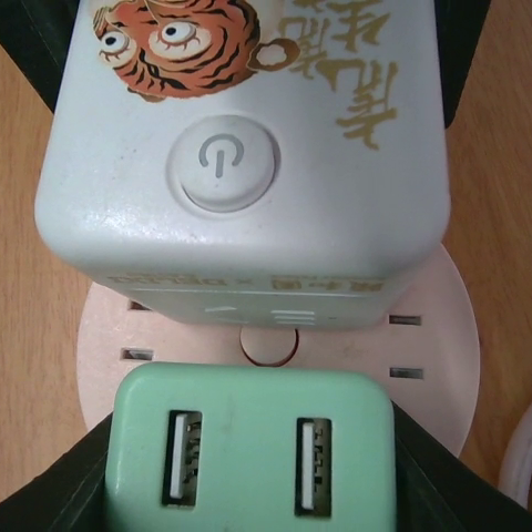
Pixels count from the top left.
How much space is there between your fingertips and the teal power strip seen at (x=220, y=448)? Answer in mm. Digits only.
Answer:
35
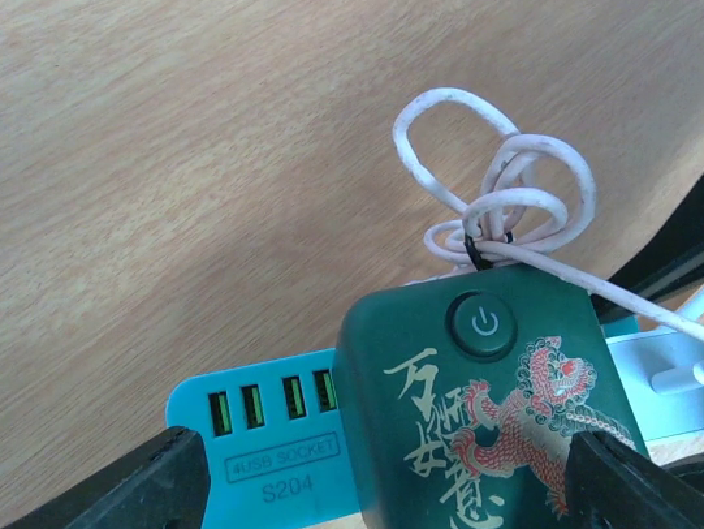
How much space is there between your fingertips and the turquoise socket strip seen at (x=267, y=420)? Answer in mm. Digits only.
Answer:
64
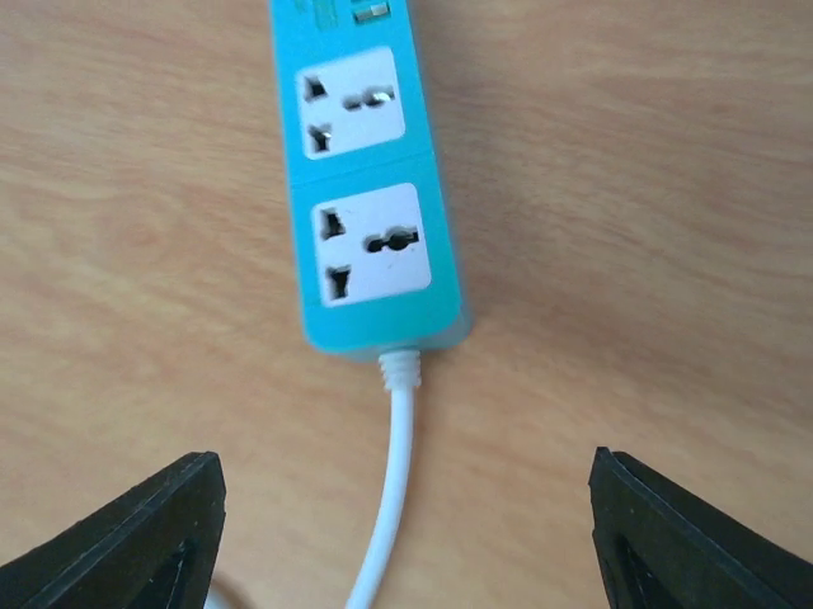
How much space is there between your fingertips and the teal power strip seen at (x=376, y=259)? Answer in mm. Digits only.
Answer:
71
